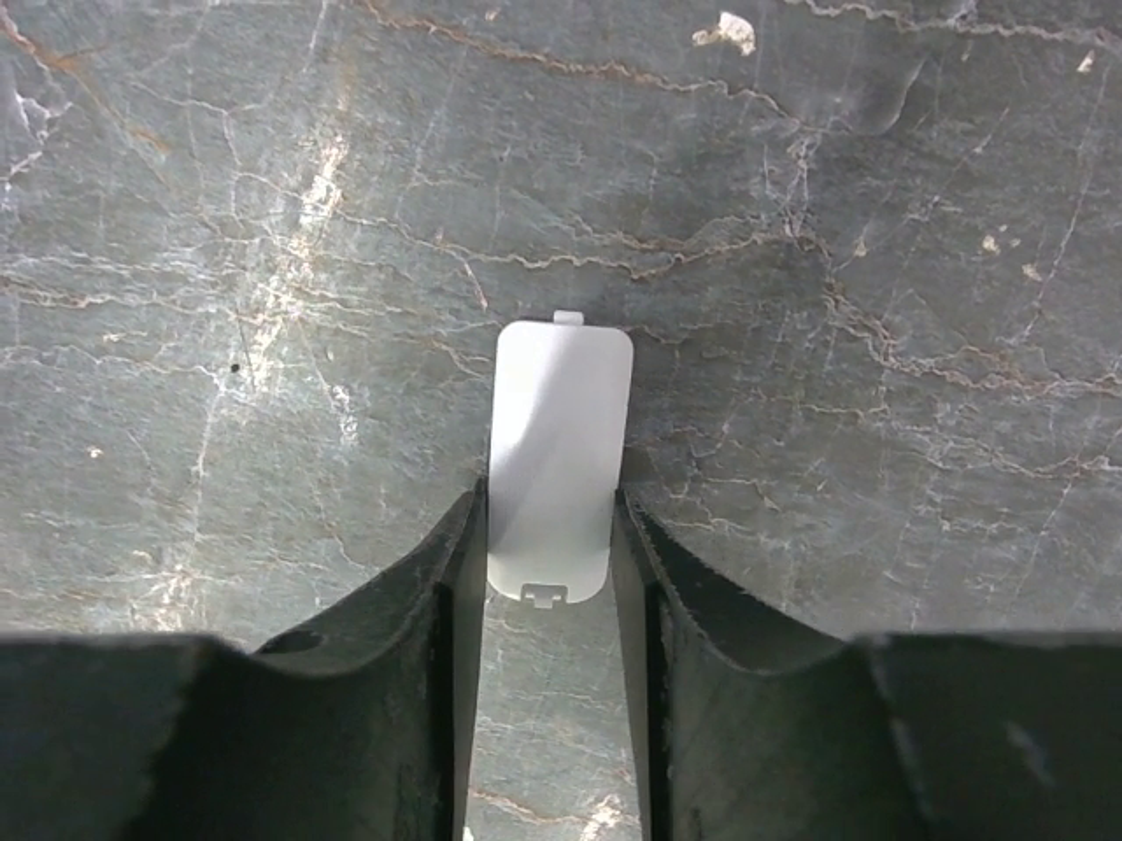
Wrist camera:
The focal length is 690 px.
> I'm curious how long the small white plastic cover is.
Options: 0.036 m | 0.124 m | 0.019 m | 0.067 m
0.067 m
> For the small white plastic cover, is its width over 0.04 m?
Options: No | Yes
No
> Looking at this photo, what's the depth of the small white plastic cover?
Options: 0.138 m | 0.205 m
0.138 m
